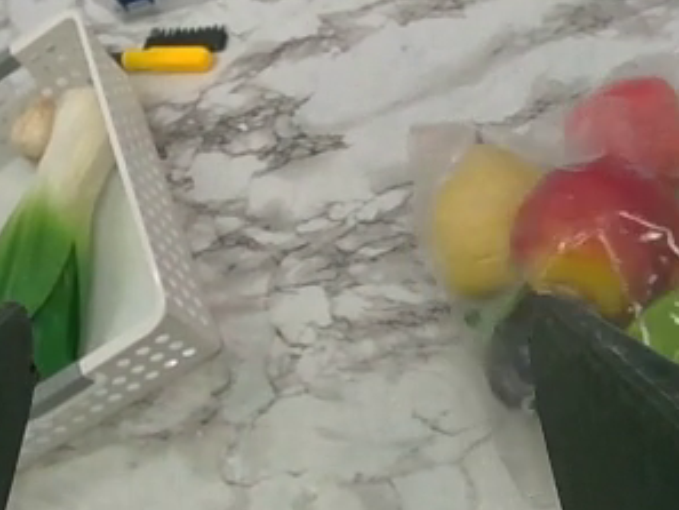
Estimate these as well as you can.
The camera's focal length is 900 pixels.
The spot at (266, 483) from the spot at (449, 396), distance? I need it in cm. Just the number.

12.1

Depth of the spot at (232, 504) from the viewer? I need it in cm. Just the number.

54.1

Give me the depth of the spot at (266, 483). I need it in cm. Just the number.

53.7

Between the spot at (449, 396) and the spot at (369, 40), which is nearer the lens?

spot at (449, 396)

